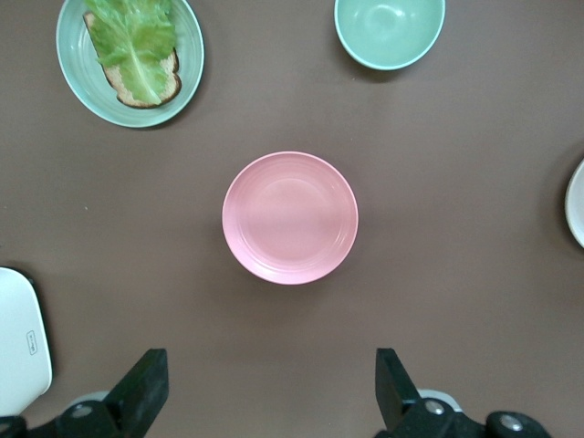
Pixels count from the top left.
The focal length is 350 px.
the surface at [245, 252] depth from viewpoint - 21.2 in.
range to the pink plate near [290, 217] - 21.1 in.
the surface at [484, 267] camera range - 21.5 in.
